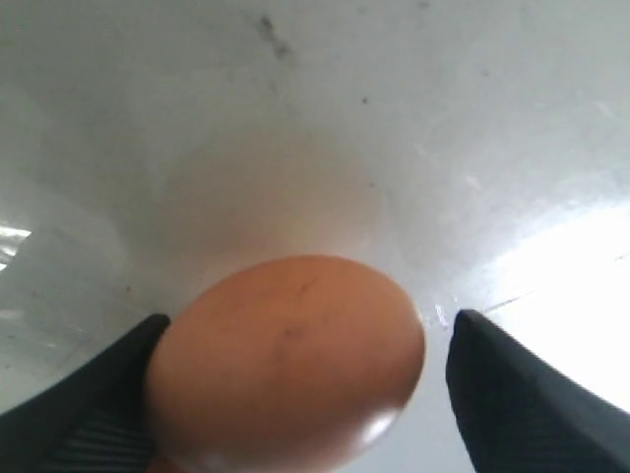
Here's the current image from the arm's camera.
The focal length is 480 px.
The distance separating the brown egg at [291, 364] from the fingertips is 0.032 m.
